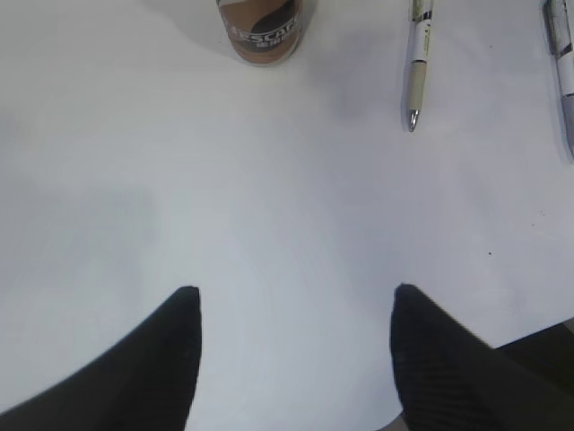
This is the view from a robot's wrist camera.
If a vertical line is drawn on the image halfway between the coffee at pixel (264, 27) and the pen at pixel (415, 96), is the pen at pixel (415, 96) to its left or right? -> right
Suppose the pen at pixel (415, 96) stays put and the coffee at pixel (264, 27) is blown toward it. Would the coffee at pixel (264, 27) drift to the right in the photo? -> yes
